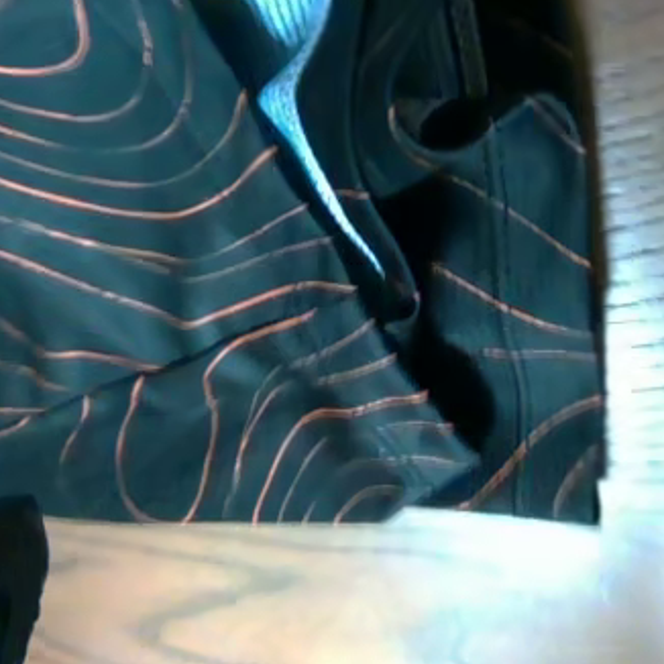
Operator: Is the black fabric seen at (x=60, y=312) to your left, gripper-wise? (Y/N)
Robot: Y.
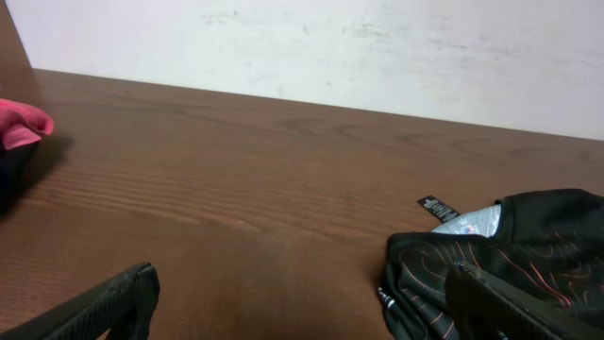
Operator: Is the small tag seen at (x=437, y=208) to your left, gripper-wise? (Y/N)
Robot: N.
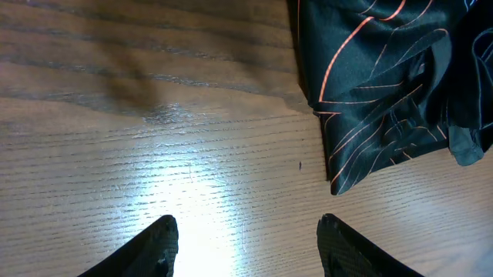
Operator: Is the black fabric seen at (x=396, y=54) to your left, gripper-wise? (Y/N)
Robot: N.
